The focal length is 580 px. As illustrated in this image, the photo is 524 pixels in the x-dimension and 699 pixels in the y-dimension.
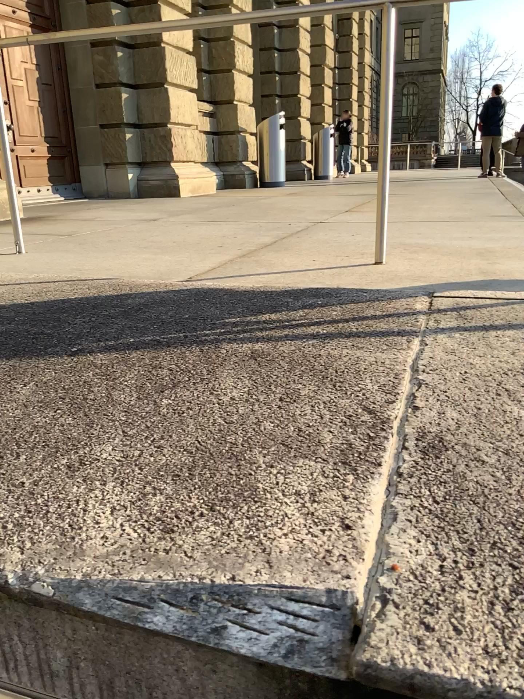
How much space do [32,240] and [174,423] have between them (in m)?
2.94

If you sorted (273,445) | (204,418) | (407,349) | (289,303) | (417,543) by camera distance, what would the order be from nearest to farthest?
(417,543) → (273,445) → (204,418) → (407,349) → (289,303)

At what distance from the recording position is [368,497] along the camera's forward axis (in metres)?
0.68

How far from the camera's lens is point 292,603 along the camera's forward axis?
54cm

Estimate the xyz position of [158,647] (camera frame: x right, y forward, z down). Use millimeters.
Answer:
(-129, 727, 383)

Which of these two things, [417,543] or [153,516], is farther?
[153,516]

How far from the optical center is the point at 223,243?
3275 millimetres

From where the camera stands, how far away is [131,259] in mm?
2646

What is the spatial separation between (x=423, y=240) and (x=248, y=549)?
8.68 ft

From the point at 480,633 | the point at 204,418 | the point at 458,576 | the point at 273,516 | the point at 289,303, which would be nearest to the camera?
the point at 480,633

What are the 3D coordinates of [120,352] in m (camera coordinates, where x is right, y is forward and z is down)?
(-0.29, 1.20, 0.02)

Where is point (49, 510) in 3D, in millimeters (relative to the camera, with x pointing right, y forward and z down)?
(-249, 681, 198)

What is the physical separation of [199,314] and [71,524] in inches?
35.1

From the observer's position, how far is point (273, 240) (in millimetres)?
3359

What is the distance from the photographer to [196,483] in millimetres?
721

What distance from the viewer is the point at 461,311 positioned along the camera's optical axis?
4.83 feet

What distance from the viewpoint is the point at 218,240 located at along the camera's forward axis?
3.42 m

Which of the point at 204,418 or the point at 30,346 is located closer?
the point at 204,418

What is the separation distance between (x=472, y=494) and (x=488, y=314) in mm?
862

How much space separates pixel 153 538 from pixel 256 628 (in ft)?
0.52

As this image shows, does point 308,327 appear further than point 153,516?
Yes

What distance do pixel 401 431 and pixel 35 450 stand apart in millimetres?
520

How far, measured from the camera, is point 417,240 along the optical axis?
9.88ft
